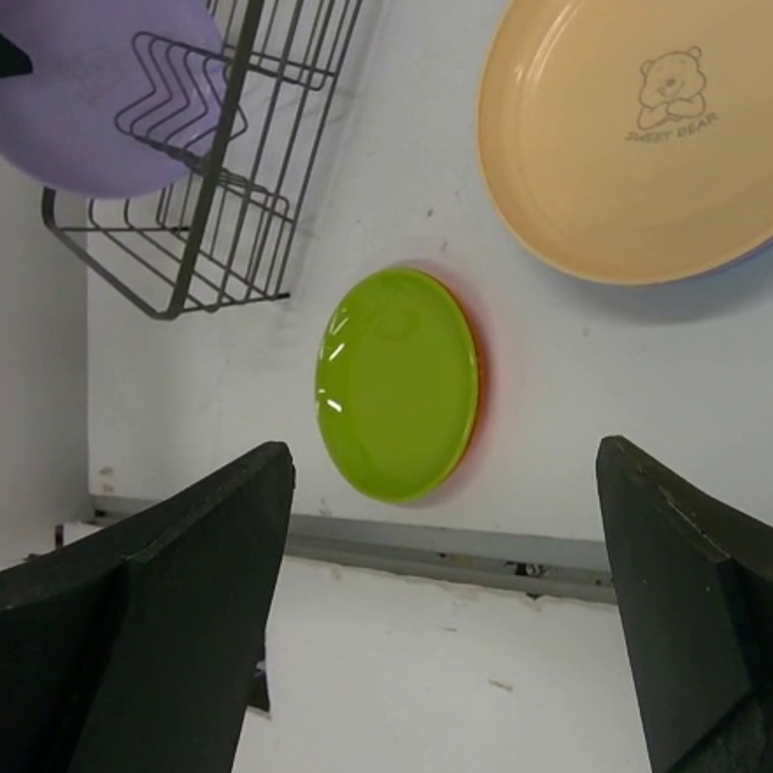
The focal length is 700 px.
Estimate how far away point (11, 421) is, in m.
0.796
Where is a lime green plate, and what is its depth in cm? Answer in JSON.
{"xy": [397, 361], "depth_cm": 46.3}
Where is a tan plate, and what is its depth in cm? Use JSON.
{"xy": [684, 86], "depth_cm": 33.0}
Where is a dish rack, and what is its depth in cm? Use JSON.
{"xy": [225, 212], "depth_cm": 61.2}
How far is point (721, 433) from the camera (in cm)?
33.6
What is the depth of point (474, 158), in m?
0.438
